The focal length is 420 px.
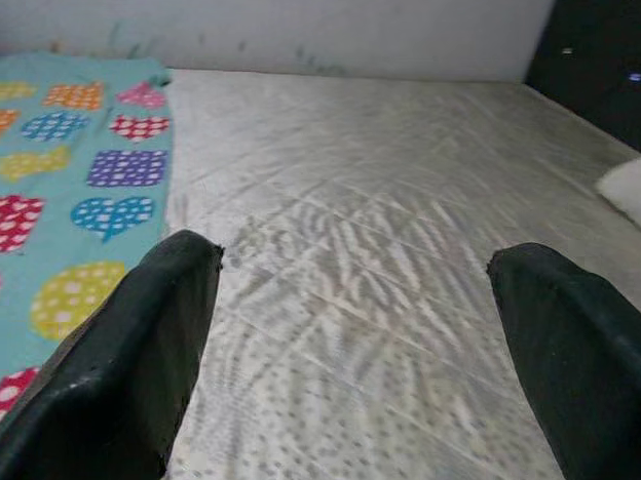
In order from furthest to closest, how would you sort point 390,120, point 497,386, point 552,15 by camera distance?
point 552,15 > point 390,120 > point 497,386

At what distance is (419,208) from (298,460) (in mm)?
519

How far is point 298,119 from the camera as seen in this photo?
3.502ft

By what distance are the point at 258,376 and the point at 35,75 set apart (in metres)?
1.03

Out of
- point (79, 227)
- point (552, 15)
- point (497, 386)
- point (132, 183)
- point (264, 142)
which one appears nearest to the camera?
point (497, 386)

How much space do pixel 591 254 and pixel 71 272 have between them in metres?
0.85

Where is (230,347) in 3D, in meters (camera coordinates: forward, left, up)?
(0.515, 0.110, -0.132)

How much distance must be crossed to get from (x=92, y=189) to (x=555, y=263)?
795 millimetres

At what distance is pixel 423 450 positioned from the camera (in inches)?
17.27

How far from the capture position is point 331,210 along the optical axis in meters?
0.76

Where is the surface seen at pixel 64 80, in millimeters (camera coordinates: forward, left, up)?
(1051, 645, 402)

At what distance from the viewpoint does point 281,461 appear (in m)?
0.42

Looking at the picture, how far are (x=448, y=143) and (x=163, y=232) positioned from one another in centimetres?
73.5

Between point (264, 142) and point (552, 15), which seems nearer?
point (264, 142)

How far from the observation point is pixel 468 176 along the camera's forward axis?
36.57 inches

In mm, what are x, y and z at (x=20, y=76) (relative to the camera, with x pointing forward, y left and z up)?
(1037, 744, 406)

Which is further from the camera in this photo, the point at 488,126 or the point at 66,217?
the point at 488,126

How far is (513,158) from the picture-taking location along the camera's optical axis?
103.9cm

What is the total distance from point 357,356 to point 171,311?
477 millimetres

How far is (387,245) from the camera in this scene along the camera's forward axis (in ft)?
2.31

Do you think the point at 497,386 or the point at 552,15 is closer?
the point at 497,386

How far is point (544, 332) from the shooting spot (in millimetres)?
81

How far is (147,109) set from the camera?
1.00m
